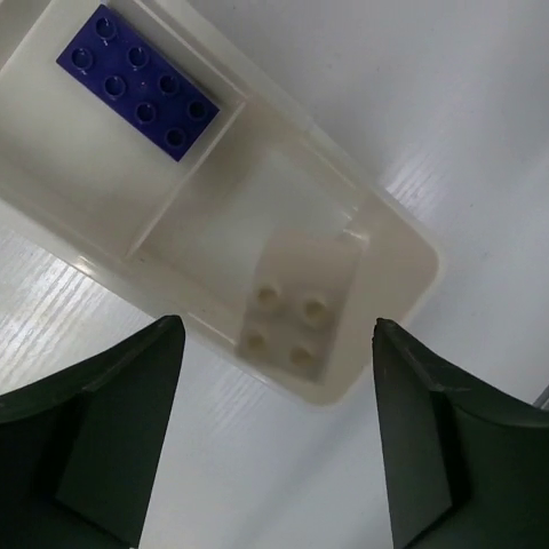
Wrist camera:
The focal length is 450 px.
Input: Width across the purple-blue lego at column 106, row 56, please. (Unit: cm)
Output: Maybe 3.1 cm.
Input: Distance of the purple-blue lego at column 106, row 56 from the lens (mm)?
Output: Maybe 190 mm.
